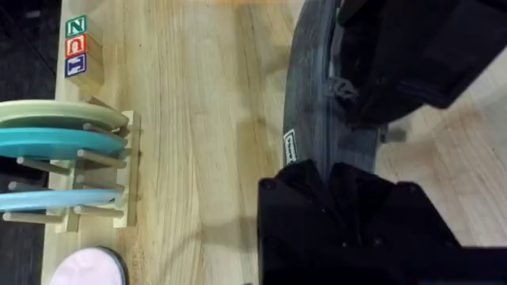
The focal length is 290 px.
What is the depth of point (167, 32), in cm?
36.6
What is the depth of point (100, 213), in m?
0.26
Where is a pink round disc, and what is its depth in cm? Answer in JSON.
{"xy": [90, 267], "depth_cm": 27.8}
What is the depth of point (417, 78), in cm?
12.0
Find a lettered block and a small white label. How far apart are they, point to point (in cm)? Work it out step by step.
Lettered block: at (76, 46), depth ~ 35.0 cm
Small white label: at (289, 137), depth ~ 24.1 cm
Difference in the image plane ~ 26.9 cm
Depth difference = 35.0 - 24.1 = 10.9 cm
Straight-line distance = sqrt(difference in the image plane**2 + depth difference**2) = sqrt(26.9**2 + 10.9**2) = 29.0 cm
